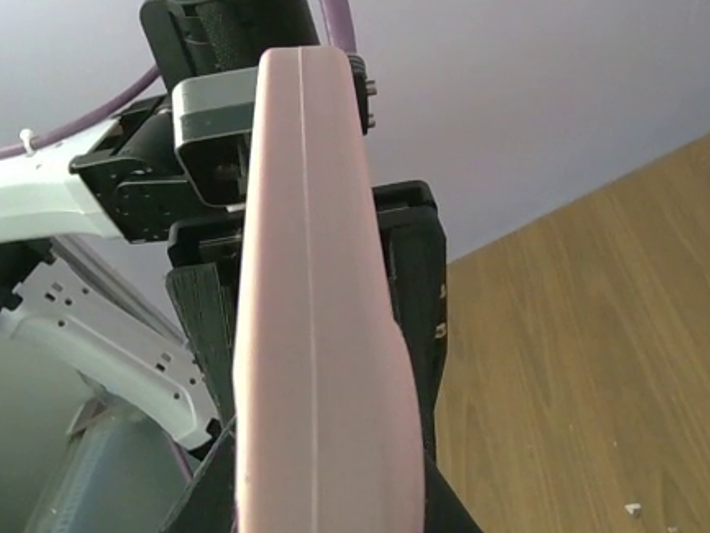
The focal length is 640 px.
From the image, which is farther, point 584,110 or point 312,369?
point 584,110

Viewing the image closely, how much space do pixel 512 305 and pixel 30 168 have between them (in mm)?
465

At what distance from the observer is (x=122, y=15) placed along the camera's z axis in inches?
25.60

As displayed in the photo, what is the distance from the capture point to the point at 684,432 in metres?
0.47

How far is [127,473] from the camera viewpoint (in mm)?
916

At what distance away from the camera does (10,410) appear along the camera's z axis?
3.635ft

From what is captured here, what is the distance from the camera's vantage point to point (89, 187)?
335 millimetres

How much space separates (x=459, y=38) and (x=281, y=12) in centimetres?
45.6

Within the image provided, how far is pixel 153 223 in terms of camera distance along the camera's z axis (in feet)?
1.09

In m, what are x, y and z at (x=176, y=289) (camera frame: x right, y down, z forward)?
(-0.061, 0.008, 0.215)

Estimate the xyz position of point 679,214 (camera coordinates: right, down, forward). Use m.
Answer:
(0.298, -0.049, 0.606)

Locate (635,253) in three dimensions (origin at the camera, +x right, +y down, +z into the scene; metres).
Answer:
(0.257, -0.013, 0.605)

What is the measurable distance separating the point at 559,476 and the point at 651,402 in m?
0.09

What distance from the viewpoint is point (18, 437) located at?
3.773 ft

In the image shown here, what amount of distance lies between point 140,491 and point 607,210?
2.334 feet

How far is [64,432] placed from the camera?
1135 millimetres

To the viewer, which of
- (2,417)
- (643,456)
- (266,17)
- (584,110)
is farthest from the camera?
(2,417)

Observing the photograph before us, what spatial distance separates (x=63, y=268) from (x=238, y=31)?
33.4 cm

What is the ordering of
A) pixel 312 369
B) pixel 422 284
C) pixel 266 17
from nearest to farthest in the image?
pixel 312 369 → pixel 422 284 → pixel 266 17

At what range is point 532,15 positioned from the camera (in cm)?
64.1

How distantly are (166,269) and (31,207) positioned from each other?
1.547 feet

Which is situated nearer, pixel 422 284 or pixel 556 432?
pixel 422 284

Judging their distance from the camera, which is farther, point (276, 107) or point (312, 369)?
point (276, 107)
